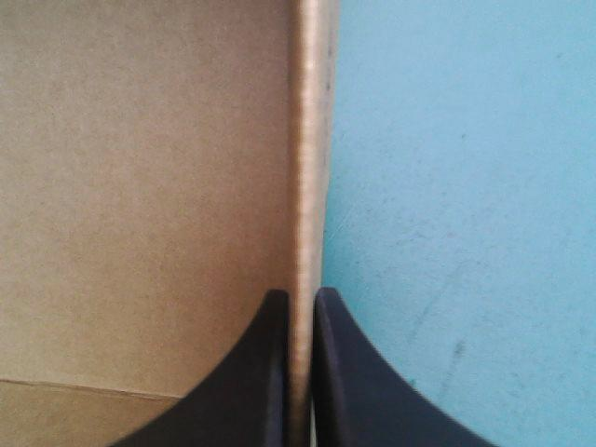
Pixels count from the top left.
Relative to the camera, the surface at (536, 93) sits at a depth of 323 millimetres.
The estimated distance from the surface at (322, 262) to the surface at (340, 165) is 70 millimetres.
Given the surface at (279, 352) and the surface at (322, 262), the farther one from the lens is the surface at (322, 262).
